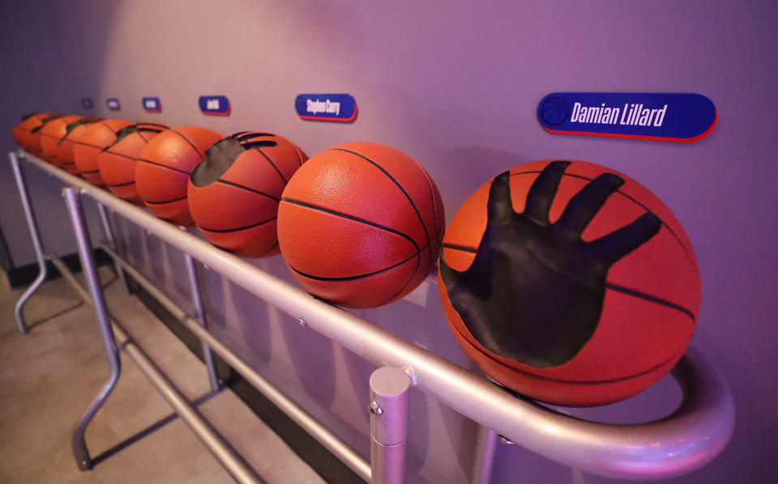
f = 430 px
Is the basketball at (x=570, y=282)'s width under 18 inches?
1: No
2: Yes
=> 2: Yes
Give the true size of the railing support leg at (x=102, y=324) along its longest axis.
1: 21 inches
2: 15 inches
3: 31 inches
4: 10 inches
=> 3: 31 inches
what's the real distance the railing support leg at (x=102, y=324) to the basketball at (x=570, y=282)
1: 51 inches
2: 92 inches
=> 1: 51 inches
